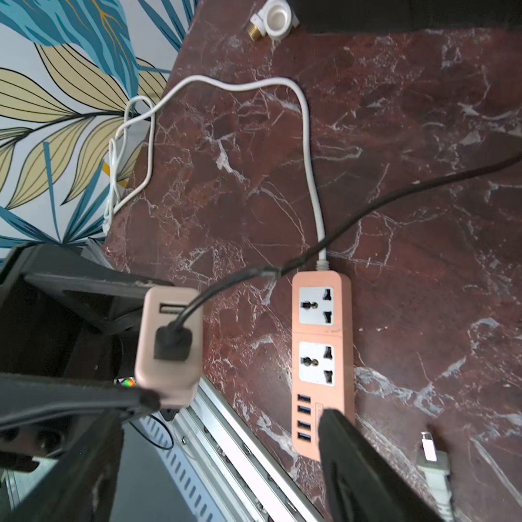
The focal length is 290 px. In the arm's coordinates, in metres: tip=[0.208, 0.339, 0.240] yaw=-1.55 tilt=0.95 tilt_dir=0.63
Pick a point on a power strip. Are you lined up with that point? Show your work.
Power strip: at (322, 336)
Where the gripper would land, going straight down: (375, 373)
Gap right in the image ≈ -0.036 m
Gap up in the image ≈ 0.030 m
Image right, in the arm's axes = (cos(yaw), sin(yaw)) = (cos(-1.55), sin(-1.55)) = (0.021, -1.000)
Image up, in the arm's axes = (-sin(yaw), cos(yaw)) = (1.000, 0.021)
Move = gap right × image right + gap up × image up = -0.036 × (0.021, -1.000) + 0.030 × (1.000, 0.021) = (0.029, 0.037) m
Goal = tip + move = (0.208, 0.339) + (0.029, 0.037) = (0.237, 0.376) m
Length of the move = √(0.029² + 0.037²) = 0.047 m
Lined up (within 0.02 m)? 0.047 ≥ 0.02, so no
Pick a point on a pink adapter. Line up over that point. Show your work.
Pink adapter: at (169, 374)
Where the gripper would land, going straight down: (375, 373)
Gap right in the image ≈ -0.024 m
Gap up in the image ≈ 0.012 m
Image right, in the arm's axes = (cos(yaw), sin(yaw)) = (cos(-1.55), sin(-1.55)) = (0.021, -1.000)
Image up, in the arm's axes = (-sin(yaw), cos(yaw)) = (1.000, 0.021)
Move = gap right × image right + gap up × image up = -0.024 × (0.021, -1.000) + 0.012 × (1.000, 0.021) = (0.011, 0.024) m
Goal = tip + move = (0.208, 0.339) + (0.011, 0.024) = (0.219, 0.363) m
Length of the move = √(0.011² + 0.024²) = 0.026 m
Lined up already (within 0.02 m)? 0.026 ≥ 0.02, so no
